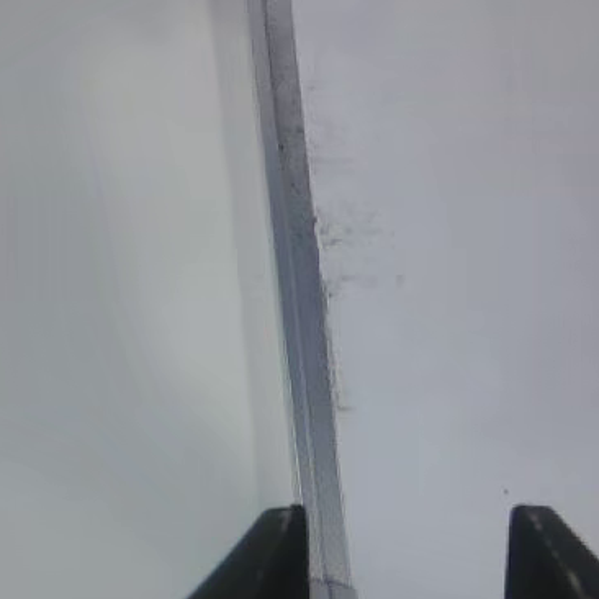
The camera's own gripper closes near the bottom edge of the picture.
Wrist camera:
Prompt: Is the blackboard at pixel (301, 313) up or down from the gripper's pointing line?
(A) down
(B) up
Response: A

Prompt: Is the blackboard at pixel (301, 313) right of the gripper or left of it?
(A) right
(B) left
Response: B

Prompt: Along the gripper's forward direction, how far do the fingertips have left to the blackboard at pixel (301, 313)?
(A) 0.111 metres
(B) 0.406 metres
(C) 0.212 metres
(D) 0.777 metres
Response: C

